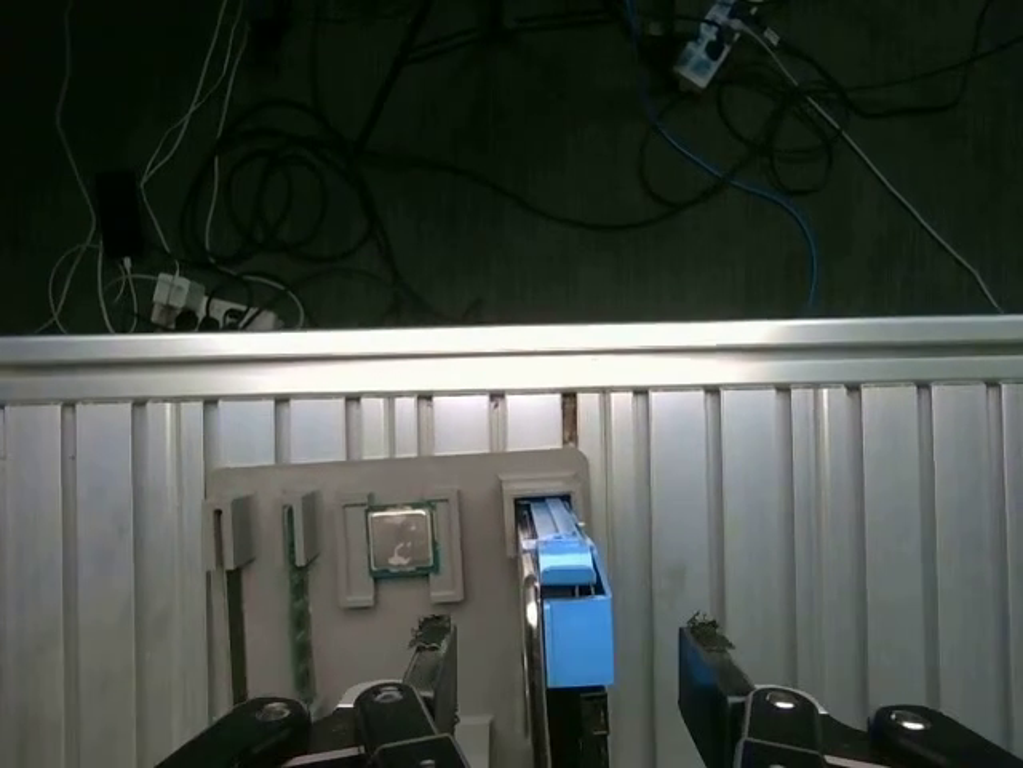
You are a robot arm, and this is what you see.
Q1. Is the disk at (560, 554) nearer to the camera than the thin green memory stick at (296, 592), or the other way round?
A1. The disk

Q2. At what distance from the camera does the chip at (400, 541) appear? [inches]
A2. 12.8 inches

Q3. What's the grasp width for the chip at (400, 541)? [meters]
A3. 0.034 meters

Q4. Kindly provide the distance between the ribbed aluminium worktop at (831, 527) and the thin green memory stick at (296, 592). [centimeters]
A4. 28.9 centimeters

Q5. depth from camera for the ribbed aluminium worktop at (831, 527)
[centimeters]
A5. 34.7 centimeters

